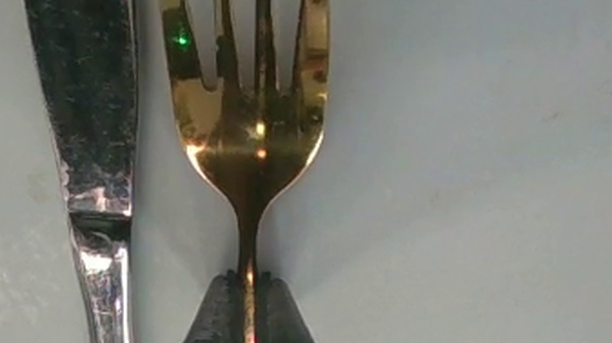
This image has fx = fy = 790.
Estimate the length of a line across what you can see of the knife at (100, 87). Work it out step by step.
Actual span ≈ 1.5 cm
Opposite edges: (42, 90), (136, 86)
Span in the image = √((136 - 42)² + (90 - 86)²) = 94 px
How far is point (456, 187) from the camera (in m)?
0.13
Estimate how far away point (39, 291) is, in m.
0.16
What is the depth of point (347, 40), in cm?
11.7
